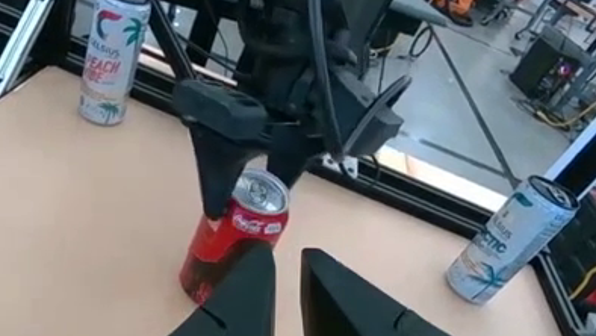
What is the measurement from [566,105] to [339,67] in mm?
5175

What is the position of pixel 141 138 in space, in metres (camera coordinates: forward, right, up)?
(0.582, -0.192, 0.036)

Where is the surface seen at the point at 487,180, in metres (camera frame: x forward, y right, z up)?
(3.256, 1.188, -0.087)

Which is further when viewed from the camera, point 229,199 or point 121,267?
point 121,267

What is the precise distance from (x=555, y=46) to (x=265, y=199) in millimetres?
5264

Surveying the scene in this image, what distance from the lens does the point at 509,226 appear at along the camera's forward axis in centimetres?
54.3

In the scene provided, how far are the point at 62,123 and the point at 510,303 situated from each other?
1.912ft

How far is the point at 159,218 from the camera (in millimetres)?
489

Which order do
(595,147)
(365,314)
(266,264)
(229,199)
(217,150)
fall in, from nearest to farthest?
(365,314), (266,264), (217,150), (229,199), (595,147)

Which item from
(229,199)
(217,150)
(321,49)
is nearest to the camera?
(321,49)

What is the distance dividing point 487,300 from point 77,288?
1.500ft

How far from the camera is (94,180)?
491 millimetres

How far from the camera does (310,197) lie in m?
0.635

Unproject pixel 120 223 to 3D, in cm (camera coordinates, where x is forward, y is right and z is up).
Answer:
(46.0, -17.4, -5.4)

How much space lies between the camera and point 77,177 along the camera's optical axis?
486 mm

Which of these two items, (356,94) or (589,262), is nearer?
(356,94)

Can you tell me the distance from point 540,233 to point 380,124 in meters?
0.290

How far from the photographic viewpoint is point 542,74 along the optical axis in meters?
4.940

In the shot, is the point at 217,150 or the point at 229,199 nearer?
the point at 217,150

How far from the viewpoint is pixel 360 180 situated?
0.687 m

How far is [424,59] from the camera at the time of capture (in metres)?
4.999

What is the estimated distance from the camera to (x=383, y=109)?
345 mm

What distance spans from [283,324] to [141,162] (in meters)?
0.245
